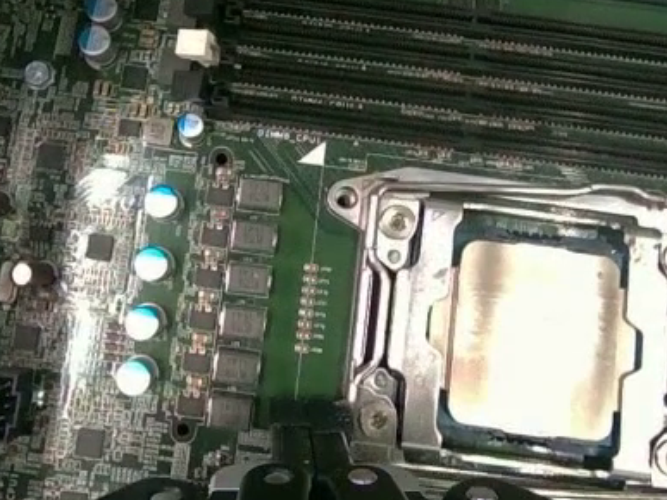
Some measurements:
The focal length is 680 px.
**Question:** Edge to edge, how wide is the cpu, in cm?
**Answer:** 4.4 centimetres

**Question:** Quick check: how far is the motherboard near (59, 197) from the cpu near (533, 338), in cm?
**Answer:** 12.2 centimetres

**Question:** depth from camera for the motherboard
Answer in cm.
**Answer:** 17.4 centimetres

